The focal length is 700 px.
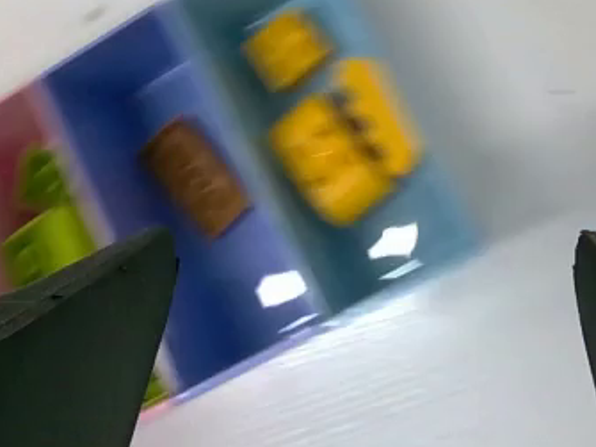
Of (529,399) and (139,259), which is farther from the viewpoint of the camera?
(529,399)

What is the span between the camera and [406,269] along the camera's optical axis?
0.358 meters

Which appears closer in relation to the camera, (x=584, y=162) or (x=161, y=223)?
(x=584, y=162)

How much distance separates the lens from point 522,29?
339 mm

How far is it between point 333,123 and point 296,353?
0.417 feet

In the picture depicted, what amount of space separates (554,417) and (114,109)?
0.278m

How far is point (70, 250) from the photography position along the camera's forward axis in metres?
0.361

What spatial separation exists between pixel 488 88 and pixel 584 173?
2.56 inches

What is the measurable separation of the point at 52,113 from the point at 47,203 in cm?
7.4

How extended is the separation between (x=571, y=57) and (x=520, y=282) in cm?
11.6

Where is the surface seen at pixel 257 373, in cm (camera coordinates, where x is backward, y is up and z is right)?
(-38.7, -7.9, -2.0)

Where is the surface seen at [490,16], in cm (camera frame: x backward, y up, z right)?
(-34.4, 10.7, 9.9)

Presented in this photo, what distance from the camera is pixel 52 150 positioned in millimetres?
400

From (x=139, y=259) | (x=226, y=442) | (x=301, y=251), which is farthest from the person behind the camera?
(x=226, y=442)

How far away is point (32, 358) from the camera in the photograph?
103mm

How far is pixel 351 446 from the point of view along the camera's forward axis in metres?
0.372

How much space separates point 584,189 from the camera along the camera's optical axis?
33.2 cm

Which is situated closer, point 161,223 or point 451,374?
point 451,374

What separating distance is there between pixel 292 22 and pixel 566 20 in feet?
0.459

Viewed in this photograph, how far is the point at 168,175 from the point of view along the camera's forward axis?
15.25 inches

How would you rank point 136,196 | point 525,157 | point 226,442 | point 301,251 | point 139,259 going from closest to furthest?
point 139,259 → point 301,251 → point 525,157 → point 136,196 → point 226,442

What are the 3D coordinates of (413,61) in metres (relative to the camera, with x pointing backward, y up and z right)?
(-0.357, 0.085, 0.060)

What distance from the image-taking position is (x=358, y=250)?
1.197 ft
